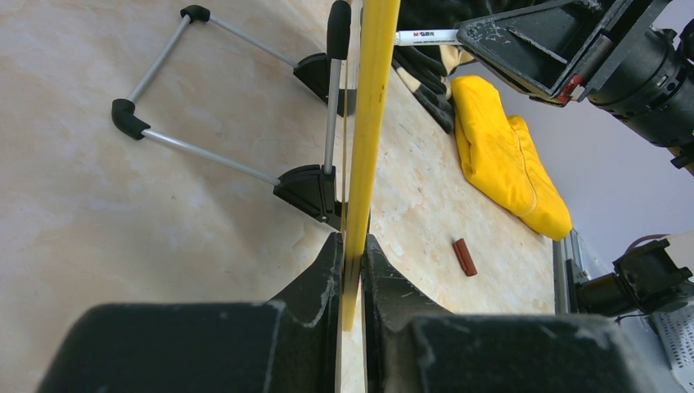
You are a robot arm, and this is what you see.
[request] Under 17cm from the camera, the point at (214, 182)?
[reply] no
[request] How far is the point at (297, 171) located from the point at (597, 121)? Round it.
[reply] The estimated distance from the point at (597, 121) to the point at (297, 171) is 77cm.
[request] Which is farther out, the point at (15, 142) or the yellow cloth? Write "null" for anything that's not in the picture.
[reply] When the point at (15, 142) and the yellow cloth are compared by camera distance, the farther is the yellow cloth.
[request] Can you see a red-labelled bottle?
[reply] no
